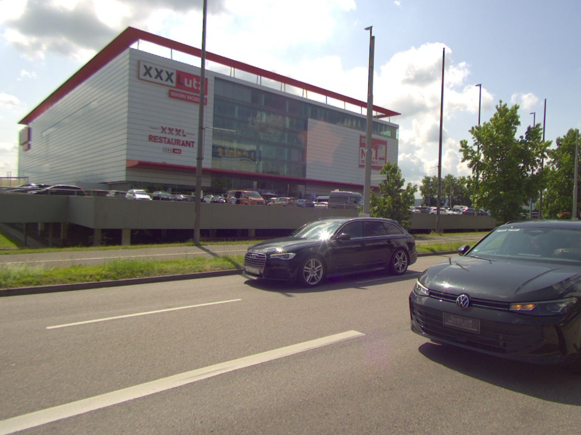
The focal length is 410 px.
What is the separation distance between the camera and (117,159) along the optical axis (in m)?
72.9

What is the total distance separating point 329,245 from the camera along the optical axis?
359 inches

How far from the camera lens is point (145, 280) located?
366 inches

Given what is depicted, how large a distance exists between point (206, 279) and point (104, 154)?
7688cm

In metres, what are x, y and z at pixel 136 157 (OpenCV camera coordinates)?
(-25.72, -9.65, 71.11)

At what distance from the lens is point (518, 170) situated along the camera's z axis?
31.0 meters

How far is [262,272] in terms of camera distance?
8.81 meters

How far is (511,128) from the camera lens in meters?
32.6

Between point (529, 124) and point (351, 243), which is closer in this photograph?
point (351, 243)

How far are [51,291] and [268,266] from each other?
4.14 meters

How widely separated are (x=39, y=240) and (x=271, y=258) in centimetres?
3085

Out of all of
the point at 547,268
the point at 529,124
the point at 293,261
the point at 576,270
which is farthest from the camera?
the point at 529,124

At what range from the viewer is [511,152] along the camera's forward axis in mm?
31234

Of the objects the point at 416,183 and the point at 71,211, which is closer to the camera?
the point at 71,211

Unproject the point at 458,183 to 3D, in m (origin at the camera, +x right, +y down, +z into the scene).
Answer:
(14.07, -2.77, 33.92)

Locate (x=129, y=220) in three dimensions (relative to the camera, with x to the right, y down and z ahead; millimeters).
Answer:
(-7079, 106, 18782)

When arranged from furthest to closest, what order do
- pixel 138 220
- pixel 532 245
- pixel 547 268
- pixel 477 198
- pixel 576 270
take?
pixel 477 198
pixel 138 220
pixel 532 245
pixel 547 268
pixel 576 270

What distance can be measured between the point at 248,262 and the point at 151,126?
2728 inches

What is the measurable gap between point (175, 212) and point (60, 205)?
5.81 m

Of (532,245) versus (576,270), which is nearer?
(576,270)

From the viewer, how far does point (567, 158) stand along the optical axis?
135 ft

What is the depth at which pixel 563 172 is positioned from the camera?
43229 mm

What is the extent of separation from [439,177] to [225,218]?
13197 mm
